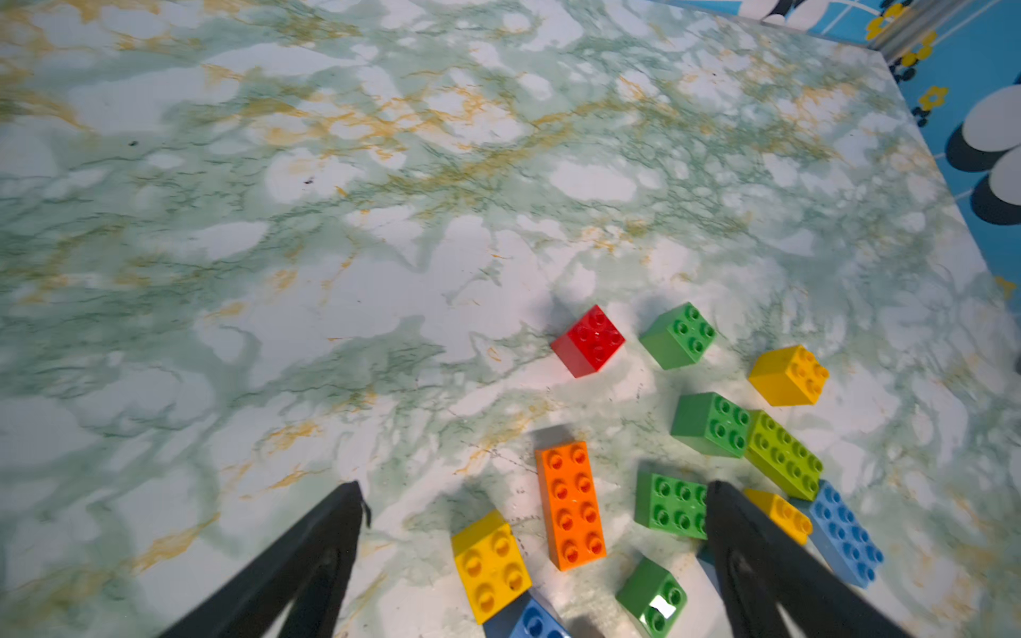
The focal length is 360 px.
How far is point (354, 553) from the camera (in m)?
0.093
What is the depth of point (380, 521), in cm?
21.3
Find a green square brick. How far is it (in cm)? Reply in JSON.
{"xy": [710, 421], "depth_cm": 24.8}
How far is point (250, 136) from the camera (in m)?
0.258
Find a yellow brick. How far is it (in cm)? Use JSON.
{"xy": [487, 554], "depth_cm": 18.8}
